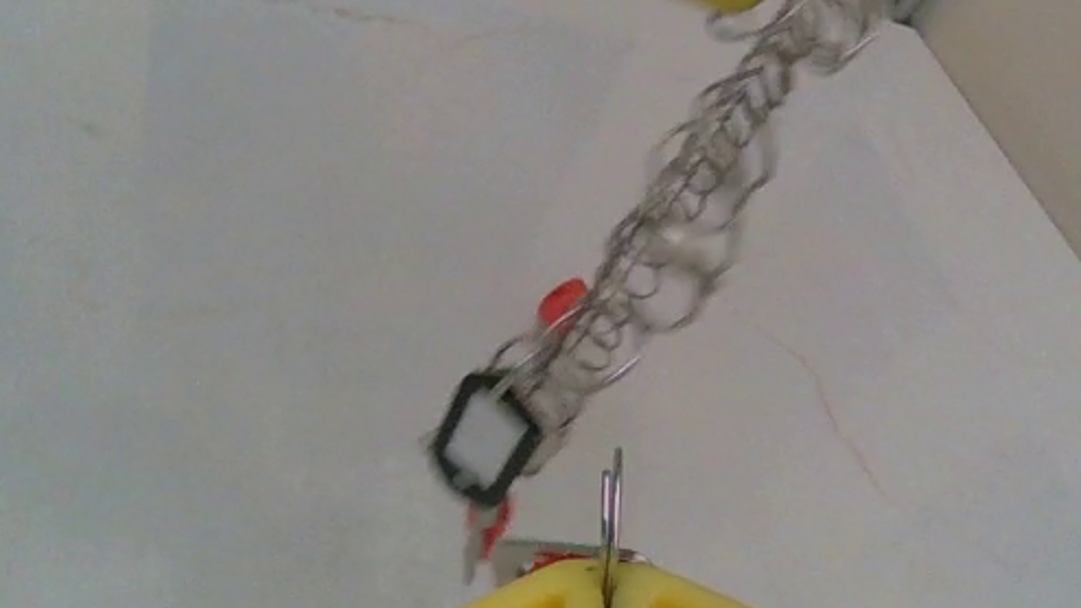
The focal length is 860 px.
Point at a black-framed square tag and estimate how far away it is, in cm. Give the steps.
Position in the image: (486, 440)
Edges: (447, 413), (531, 461)
Apparent size = sqrt((531 - 447)^2 + (461 - 413)^2) = 97 px
True size: about 2.3 cm
Depth = focal length * true size / apparent size = 860 * 2.3 / 97 = 20.4 cm
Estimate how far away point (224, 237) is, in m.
0.323
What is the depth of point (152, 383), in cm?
27.4
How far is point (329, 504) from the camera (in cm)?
27.3
